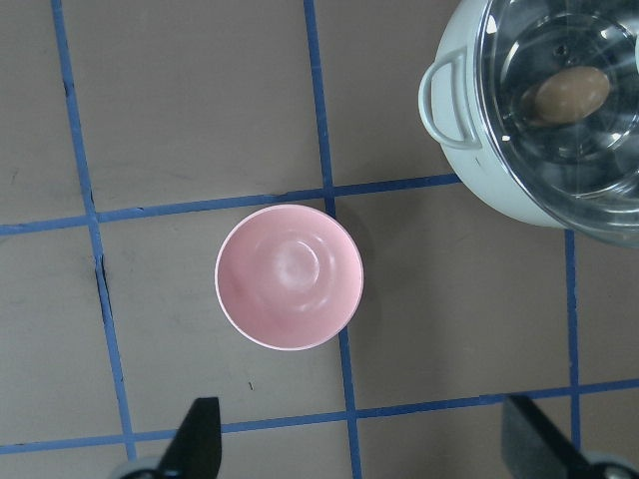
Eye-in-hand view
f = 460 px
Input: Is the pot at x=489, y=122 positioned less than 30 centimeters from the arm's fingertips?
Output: yes
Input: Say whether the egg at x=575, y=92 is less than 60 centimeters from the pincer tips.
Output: yes
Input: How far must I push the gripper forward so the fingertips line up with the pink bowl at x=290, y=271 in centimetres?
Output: 30.1 centimeters
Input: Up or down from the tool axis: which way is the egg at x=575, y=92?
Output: up
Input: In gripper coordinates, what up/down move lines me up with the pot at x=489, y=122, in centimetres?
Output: 12.3 centimeters up
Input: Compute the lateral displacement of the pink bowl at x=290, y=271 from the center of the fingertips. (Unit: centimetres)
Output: 4.5 centimeters left
